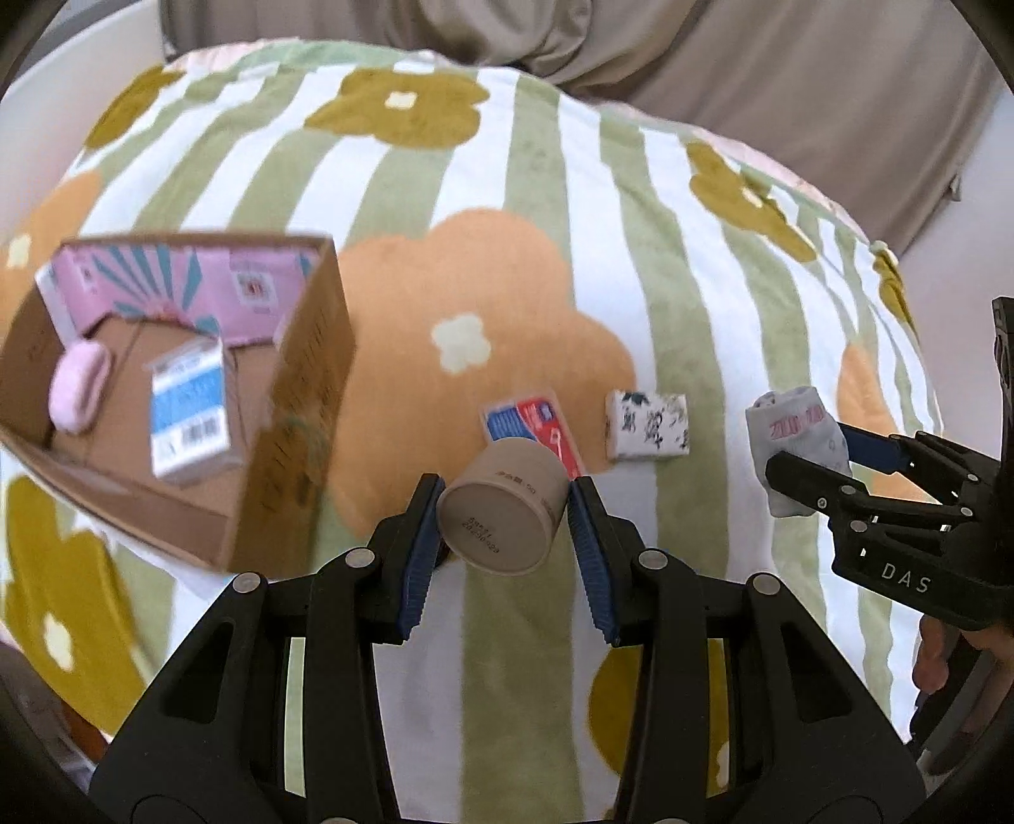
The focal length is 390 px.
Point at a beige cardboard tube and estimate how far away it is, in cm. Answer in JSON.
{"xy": [501, 508], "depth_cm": 10.2}
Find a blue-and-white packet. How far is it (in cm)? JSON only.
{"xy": [191, 416], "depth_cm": 19.6}
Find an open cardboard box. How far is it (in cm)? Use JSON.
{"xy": [298, 406], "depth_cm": 18.1}
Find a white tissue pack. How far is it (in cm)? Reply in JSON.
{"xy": [647, 423], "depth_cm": 28.3}
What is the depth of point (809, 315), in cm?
39.0
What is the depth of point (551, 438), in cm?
25.9
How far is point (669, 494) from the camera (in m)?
0.28
